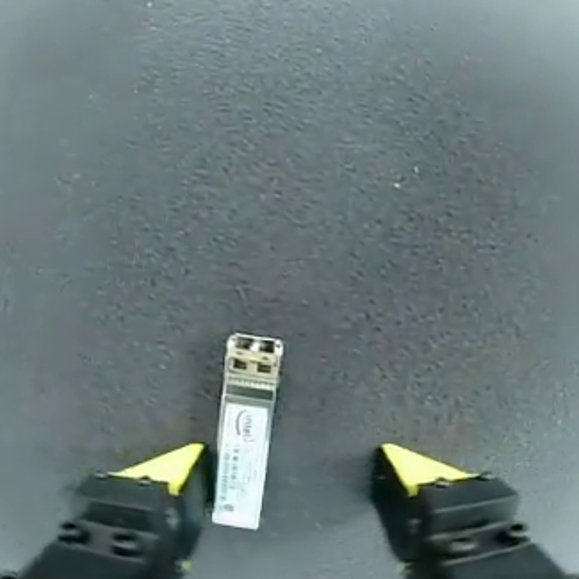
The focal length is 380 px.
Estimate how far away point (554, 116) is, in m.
0.104
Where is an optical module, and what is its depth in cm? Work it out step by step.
Location: (241, 433)
Edge pixels: (218, 428), (271, 434)
Size in pixels = sqrt((271 - 218)^2 + (434 - 428)^2) = 53 px
Actual size ≈ 1.4 cm
Depth = focal length * actual size / size in pixels = 380 * 1.4 / 53 = 10.0 cm
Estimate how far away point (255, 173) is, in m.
0.100
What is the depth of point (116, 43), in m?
0.100
